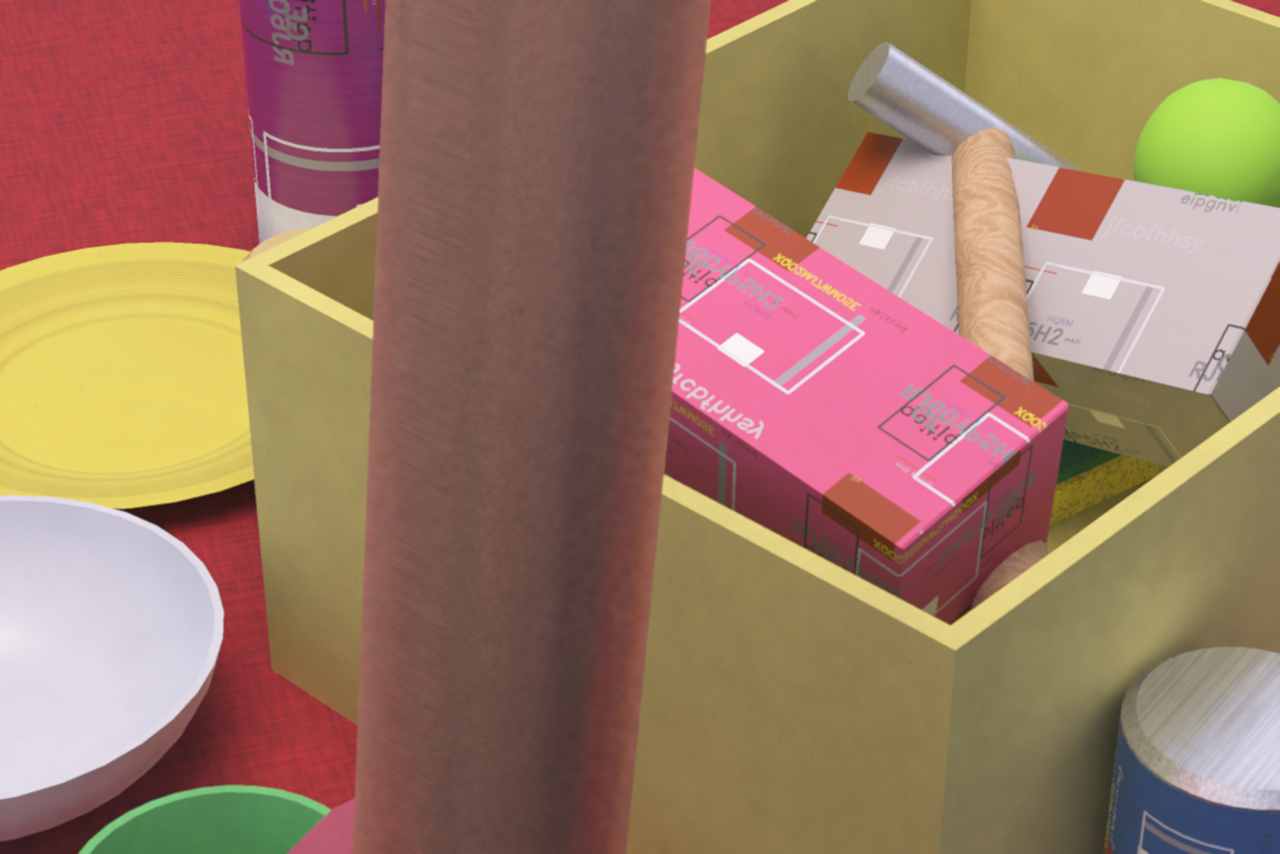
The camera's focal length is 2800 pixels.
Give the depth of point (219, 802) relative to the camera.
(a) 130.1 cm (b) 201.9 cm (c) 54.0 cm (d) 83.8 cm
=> d
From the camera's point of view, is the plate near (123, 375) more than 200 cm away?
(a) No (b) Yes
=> a
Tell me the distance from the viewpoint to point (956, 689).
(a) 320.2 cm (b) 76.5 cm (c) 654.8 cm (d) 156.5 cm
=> b
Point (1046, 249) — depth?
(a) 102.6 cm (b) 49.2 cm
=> a
